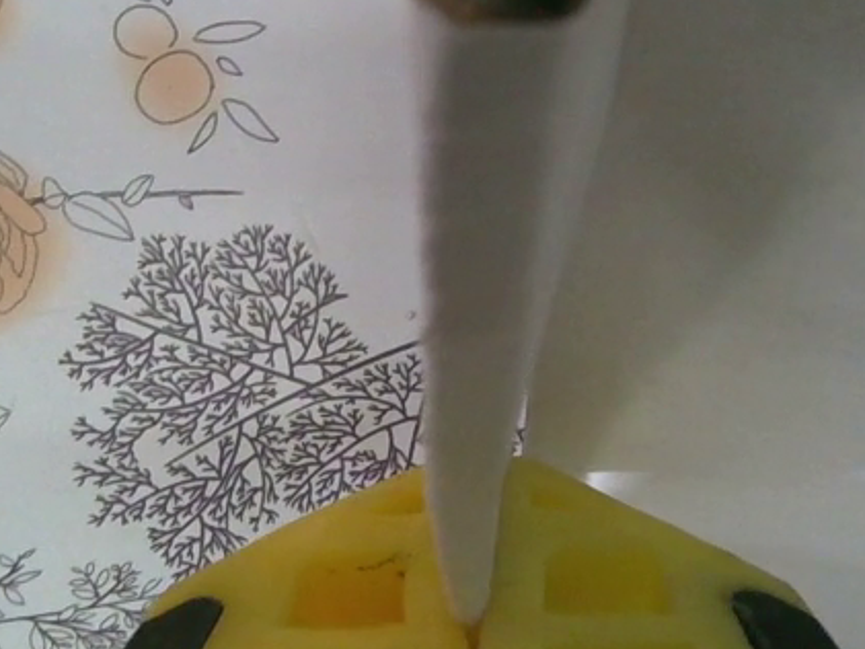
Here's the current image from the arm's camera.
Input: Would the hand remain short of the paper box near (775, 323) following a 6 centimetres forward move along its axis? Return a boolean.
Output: false
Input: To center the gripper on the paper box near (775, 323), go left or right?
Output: right
